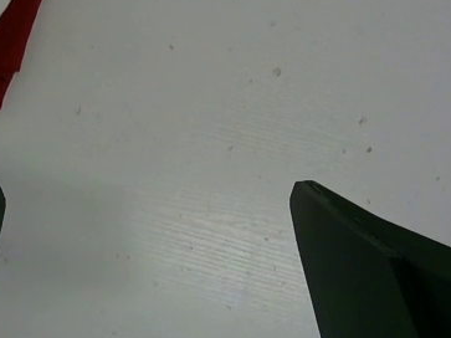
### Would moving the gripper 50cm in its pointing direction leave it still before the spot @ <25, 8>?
no

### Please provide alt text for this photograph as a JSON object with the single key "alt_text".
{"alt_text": "A pale, speckled surface seen from a gripper camera, with dark gripper parts at the edges and part of a red item in the upper left corner."}

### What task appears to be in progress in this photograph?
The task cannot be determined with confidence, as the gripper is not visibly holding anything and the view is mostly of a bare surface.

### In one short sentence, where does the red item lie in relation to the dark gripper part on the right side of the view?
The red item lies above and to the left of that dark gripper part.

